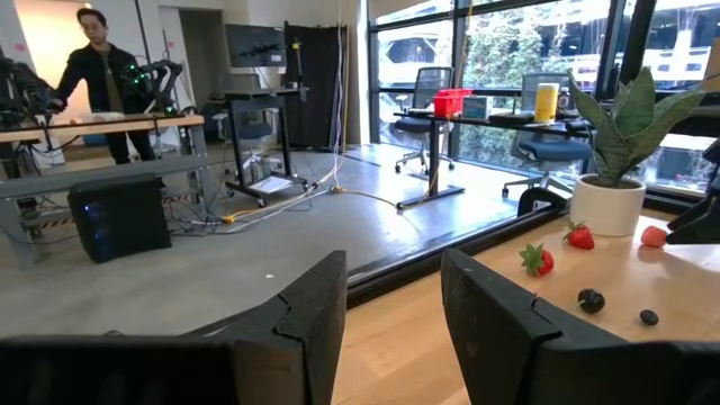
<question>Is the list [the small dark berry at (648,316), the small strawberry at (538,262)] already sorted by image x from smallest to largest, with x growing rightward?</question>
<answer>No</answer>
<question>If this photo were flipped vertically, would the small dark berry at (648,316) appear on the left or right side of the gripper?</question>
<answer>Right</answer>
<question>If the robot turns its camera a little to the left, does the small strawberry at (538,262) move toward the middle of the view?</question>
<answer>No</answer>
